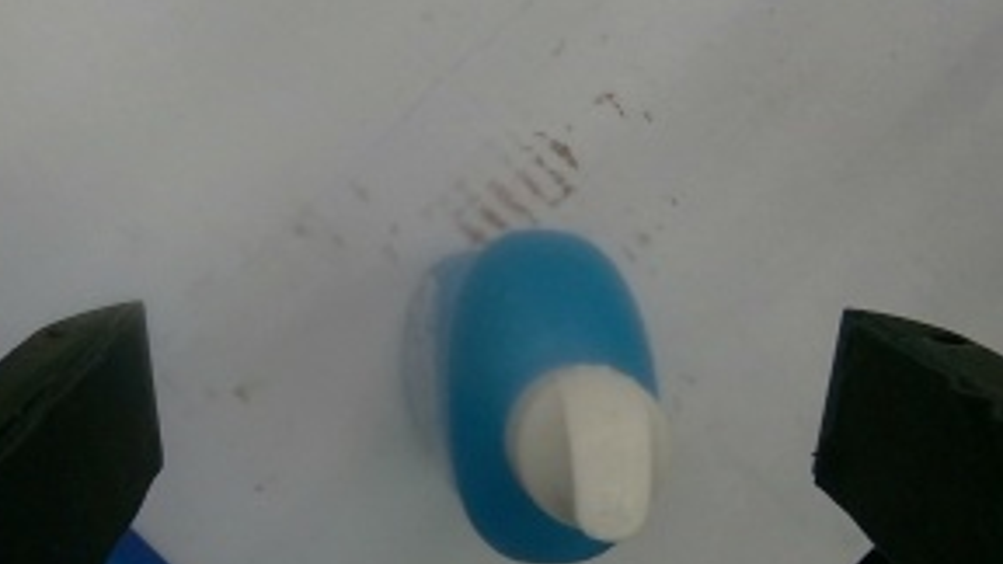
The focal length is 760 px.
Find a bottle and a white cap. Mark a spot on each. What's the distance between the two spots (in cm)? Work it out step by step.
Bottle: at (534, 363), depth ≈ 16.5 cm
White cap: at (590, 426), depth ≈ 14.8 cm
Gap in the image plane ≈ 1.3 cm
Depth gap = 16.5 − 14.8 = 1.7 cm
Distance = √(gap in the image plane² + depth gap²) = √(1.3² + 1.7²) = 2.1 cm
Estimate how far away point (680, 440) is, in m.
0.351
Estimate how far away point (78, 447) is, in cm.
7.9
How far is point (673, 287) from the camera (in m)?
0.351
